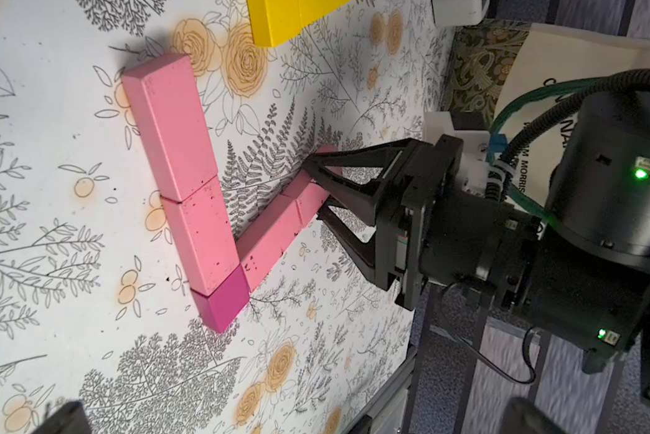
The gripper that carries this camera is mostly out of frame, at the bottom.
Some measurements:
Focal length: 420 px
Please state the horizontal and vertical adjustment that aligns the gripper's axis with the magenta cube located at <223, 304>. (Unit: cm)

left: 3.9; down: 8.6

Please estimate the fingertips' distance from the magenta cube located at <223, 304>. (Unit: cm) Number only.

16.0

